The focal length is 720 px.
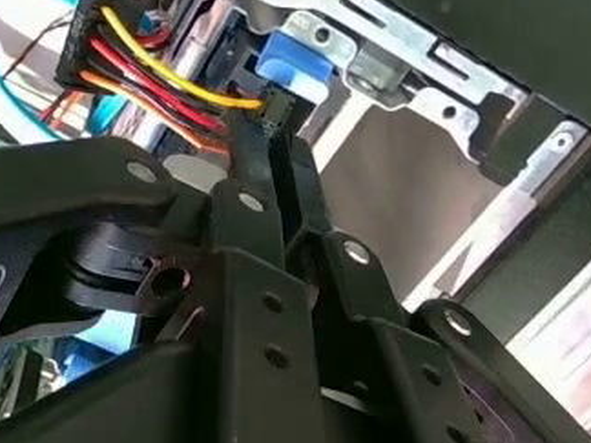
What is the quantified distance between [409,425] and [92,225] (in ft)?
0.169

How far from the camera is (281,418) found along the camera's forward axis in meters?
0.076

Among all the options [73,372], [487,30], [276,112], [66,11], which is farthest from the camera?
[66,11]

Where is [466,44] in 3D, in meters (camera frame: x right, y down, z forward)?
(0.034, -0.035, 0.148)

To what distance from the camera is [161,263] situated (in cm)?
11.3

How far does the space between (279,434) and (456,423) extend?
0.088ft

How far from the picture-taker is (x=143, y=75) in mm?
164

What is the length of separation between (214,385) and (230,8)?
0.111 meters

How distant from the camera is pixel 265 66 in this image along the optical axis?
0.516 feet

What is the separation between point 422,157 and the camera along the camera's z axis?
0.823 ft

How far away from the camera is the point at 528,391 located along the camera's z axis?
0.113 meters

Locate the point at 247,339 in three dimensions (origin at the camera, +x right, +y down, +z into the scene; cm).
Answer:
(-0.6, 1.4, 8.5)

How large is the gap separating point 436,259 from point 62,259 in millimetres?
106

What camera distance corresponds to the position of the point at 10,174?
0.092 metres

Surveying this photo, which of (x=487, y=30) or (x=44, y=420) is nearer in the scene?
(x=44, y=420)

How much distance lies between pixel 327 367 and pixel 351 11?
7.3cm

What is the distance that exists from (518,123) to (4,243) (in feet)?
0.387

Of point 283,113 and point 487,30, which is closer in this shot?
point 487,30

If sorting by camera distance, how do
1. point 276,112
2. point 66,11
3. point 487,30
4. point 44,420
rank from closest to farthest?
1. point 44,420
2. point 487,30
3. point 276,112
4. point 66,11

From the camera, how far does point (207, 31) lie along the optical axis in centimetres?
17.3

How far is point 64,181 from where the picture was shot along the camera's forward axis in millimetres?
98

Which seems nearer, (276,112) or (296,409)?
(296,409)

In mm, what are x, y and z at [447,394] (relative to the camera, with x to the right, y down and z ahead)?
(19, 22, 95)
